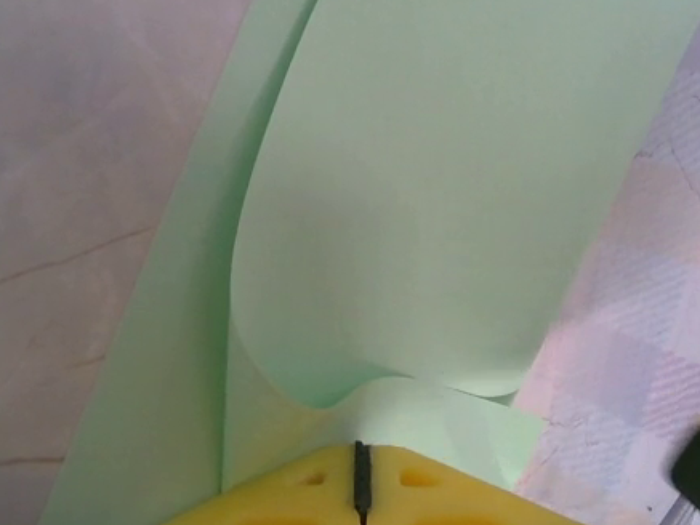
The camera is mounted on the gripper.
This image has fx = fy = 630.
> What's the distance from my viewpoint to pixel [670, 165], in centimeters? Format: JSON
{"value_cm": 17.6}
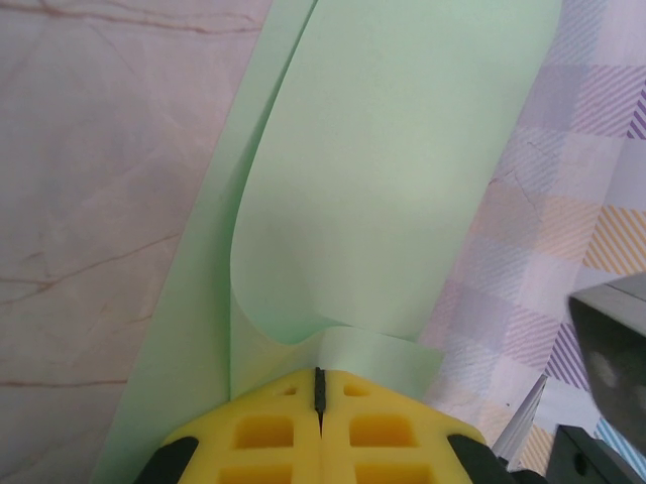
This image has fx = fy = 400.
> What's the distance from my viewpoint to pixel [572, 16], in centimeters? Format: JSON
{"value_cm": 16.8}
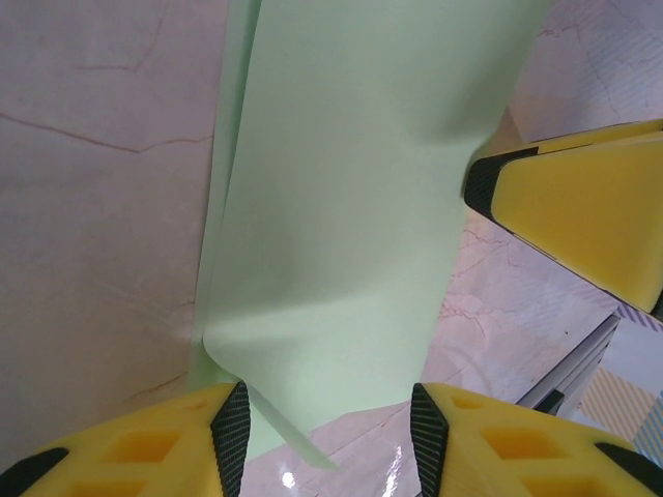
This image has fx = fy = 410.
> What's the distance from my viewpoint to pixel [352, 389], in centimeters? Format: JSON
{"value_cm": 14.0}
